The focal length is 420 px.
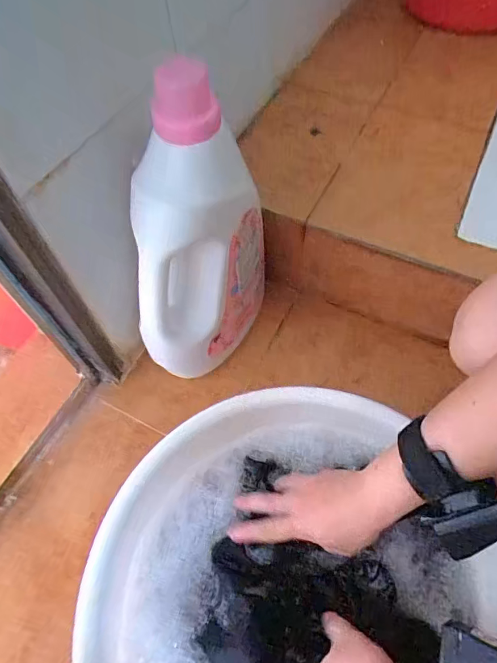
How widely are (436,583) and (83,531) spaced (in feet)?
1.31

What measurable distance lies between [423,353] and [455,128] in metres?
0.36

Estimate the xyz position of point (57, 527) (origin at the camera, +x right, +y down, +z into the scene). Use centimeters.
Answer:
(-23.5, 24.0, 51.8)

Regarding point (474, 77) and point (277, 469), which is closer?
point (277, 469)

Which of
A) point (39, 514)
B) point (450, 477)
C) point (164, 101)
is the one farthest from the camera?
point (39, 514)

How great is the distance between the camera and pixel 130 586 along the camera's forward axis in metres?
0.40

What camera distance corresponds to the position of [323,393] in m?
0.45

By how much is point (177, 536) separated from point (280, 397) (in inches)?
7.04

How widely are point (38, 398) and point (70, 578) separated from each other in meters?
0.23

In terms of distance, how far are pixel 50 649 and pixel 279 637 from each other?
271 mm

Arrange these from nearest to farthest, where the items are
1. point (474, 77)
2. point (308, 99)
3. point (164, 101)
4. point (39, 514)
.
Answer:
point (164, 101)
point (39, 514)
point (308, 99)
point (474, 77)

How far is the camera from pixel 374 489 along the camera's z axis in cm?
34.0

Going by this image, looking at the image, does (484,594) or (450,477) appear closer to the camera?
(450,477)

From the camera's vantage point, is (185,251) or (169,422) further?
(169,422)

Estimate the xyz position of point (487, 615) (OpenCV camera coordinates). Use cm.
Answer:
(21.9, 26.0, 38.7)

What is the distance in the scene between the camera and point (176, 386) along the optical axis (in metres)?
0.61

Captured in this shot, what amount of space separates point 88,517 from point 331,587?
0.30m

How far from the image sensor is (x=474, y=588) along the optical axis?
1.314 ft

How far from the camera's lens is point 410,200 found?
1.882 ft

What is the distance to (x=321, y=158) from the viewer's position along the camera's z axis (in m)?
0.63

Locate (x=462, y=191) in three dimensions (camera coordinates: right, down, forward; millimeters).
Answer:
(297, -195, 588)

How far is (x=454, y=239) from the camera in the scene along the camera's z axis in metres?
0.54

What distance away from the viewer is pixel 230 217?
1.437 ft
